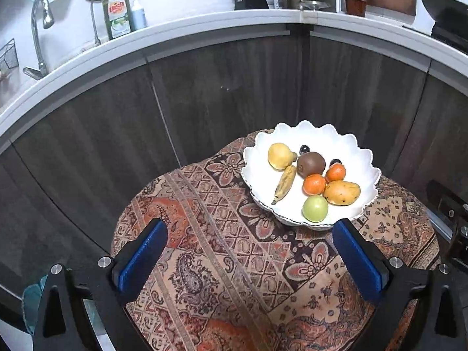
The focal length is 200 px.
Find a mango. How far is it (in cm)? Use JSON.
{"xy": [341, 192], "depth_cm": 35.2}
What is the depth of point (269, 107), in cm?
61.7
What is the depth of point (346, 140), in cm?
44.0
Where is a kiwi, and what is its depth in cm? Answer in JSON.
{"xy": [310, 163], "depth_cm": 40.3}
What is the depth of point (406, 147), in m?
0.39
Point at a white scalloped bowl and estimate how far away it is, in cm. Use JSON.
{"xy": [360, 165], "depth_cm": 40.1}
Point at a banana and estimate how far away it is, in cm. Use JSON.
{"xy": [285, 184], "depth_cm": 38.5}
